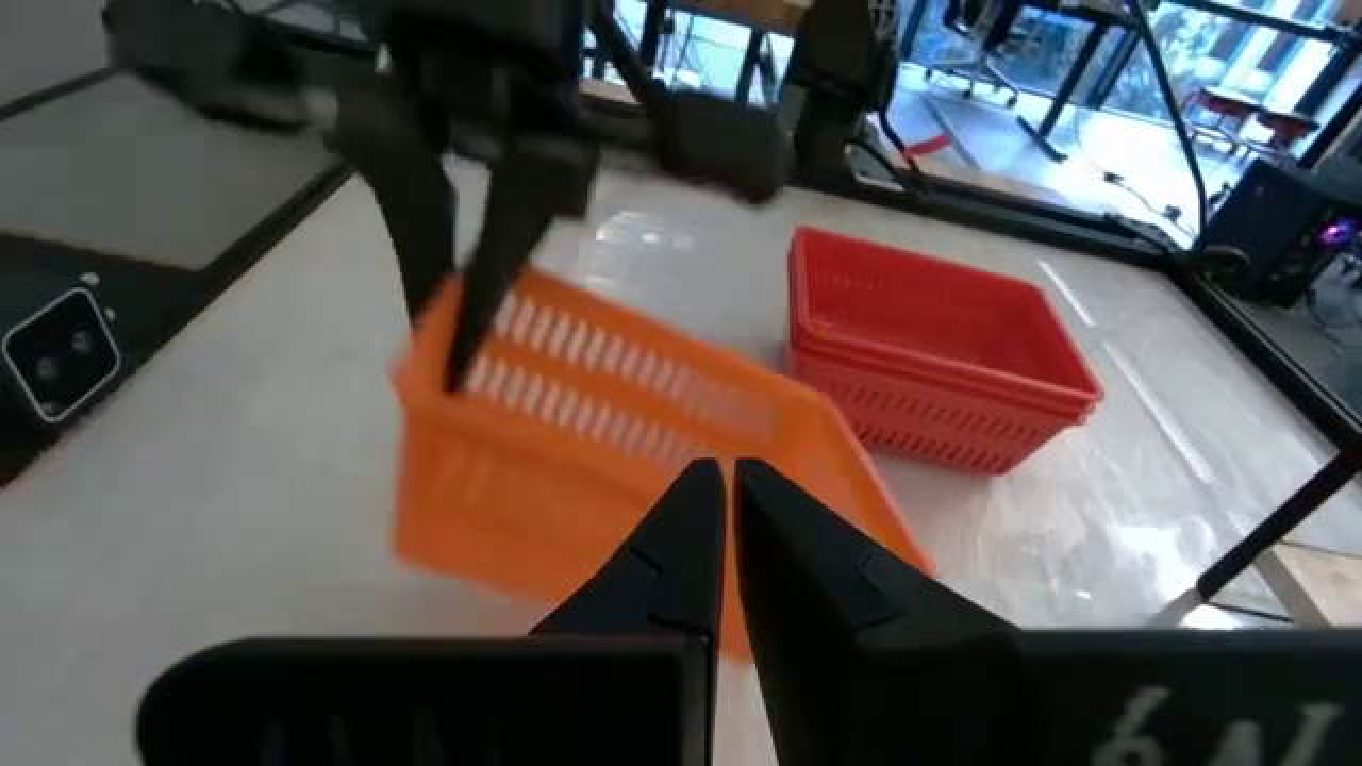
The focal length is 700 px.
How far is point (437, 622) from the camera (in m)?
0.253
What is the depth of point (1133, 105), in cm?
413.6
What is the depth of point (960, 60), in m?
4.163
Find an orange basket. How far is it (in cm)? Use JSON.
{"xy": [545, 454], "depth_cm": 17.5}
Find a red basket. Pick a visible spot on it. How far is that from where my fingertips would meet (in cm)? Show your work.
Where the fingertips would meet: at (742, 500), depth ≈ 10.9 cm
Red basket: at (939, 405), depth ≈ 34.8 cm
Ahead = object depth - fingertip depth = 34.8 - 10.9 = 23.9 cm
Right of the fingertips ≈ 12.2 cm
Down from the fingertips ≈ -0.7 cm
Distance = √(ahead² + right² + down²) = √(23.9² + 12.2² + (-0.7)²) = 26.8 cm
